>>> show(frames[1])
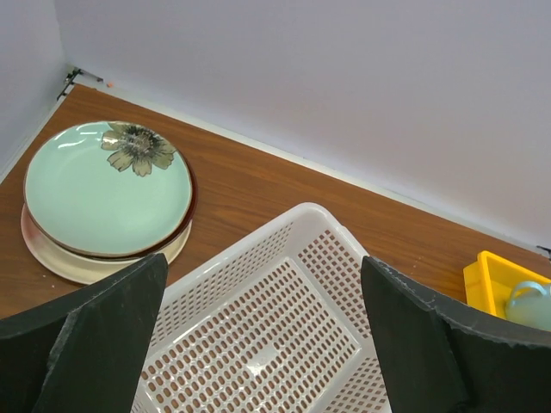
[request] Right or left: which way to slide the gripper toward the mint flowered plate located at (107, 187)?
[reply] left
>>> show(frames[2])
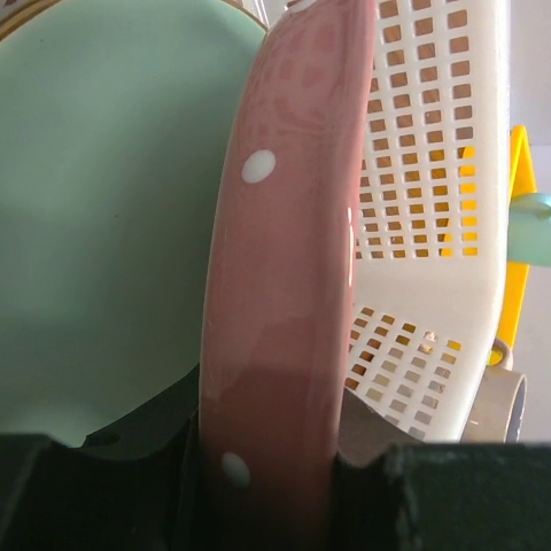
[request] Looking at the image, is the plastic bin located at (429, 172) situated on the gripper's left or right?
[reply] right
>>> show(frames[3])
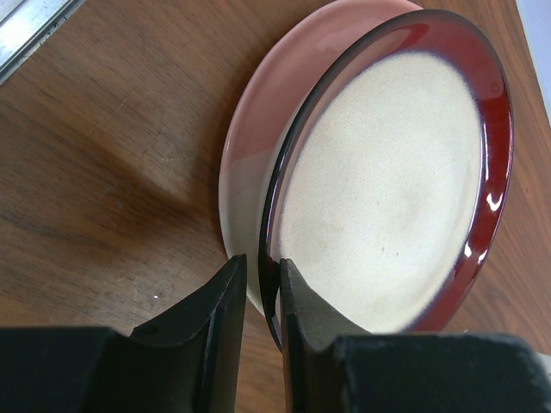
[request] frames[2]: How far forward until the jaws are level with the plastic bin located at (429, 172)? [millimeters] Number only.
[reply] 121
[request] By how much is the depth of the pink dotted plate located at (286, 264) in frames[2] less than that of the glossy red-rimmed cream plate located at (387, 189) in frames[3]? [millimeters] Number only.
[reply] 143
